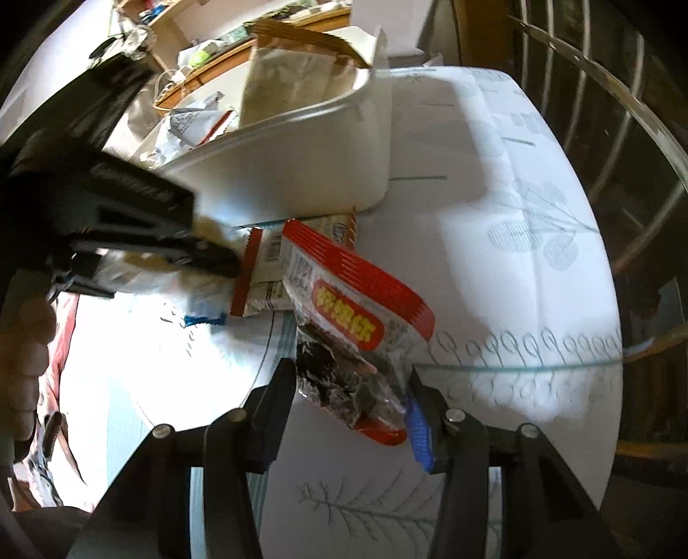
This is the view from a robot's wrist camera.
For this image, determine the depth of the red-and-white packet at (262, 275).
The red-and-white packet at (262, 275) appears at a camera distance of 0.154 metres.
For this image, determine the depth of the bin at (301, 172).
The bin at (301, 172) appears at a camera distance of 0.125 metres.
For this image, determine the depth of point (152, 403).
Point (152, 403) appears at a camera distance of 0.158 metres.
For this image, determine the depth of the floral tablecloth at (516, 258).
The floral tablecloth at (516, 258) appears at a camera distance of 0.131 metres.
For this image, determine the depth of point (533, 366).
Point (533, 366) appears at a camera distance of 0.108 metres.
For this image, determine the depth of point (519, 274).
Point (519, 274) appears at a camera distance of 0.128 metres.
